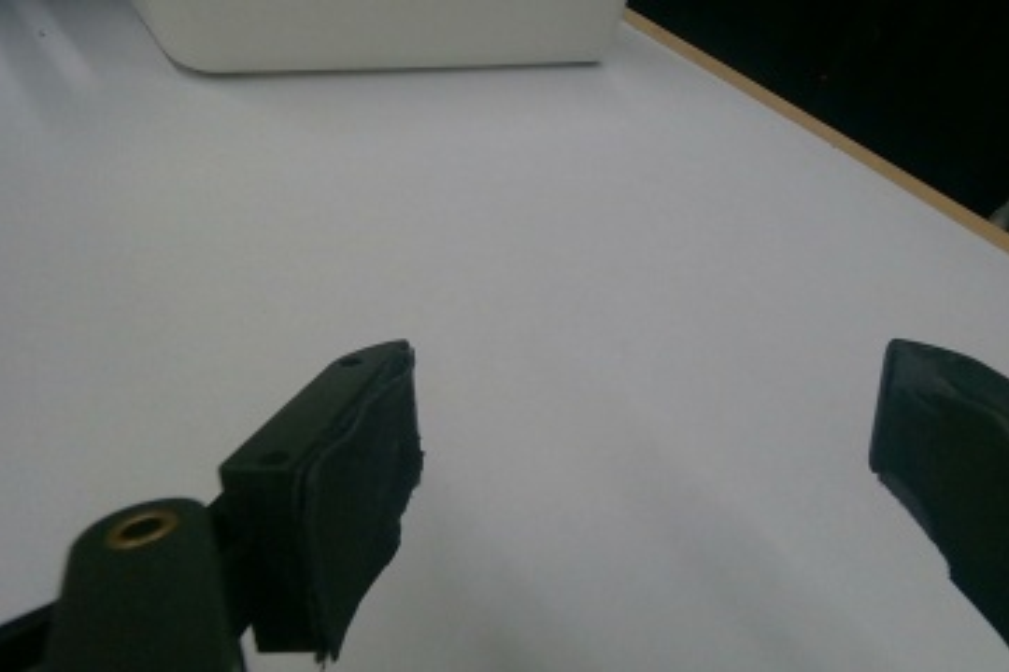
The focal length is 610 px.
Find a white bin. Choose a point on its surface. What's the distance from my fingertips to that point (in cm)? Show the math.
Where the fingertips would meet: pixel (638, 371), depth ≈ 11.2 cm
White bin: pixel (376, 35), depth ≈ 30.6 cm
Ahead = object depth − fingertip depth = 30.6 − 11.2 = 19.4 cm
Right of the fingertips ≈ -11.6 cm
Down from the fingertips ≈ -15.9 cm
Distance = √(ahead² + right² + down²) = √(19.4² + (-11.6)² + (-15.9)²) = 27.6 cm
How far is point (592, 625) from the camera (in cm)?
14.5
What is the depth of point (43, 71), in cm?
24.8
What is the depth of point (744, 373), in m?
0.225
